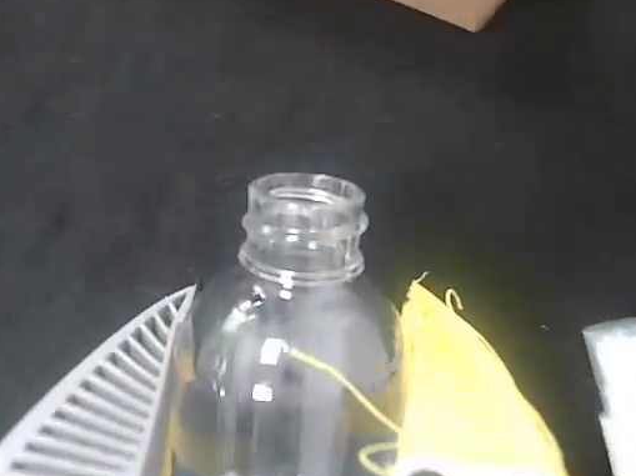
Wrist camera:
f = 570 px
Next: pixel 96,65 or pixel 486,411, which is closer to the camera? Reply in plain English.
The nearer one is pixel 486,411.
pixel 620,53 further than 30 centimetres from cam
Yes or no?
no
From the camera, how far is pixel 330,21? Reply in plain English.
18.3 centimetres or so.
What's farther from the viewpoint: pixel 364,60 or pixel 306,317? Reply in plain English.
Pixel 364,60, I'd say.
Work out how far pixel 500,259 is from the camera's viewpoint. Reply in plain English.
It's 17.9 centimetres away.
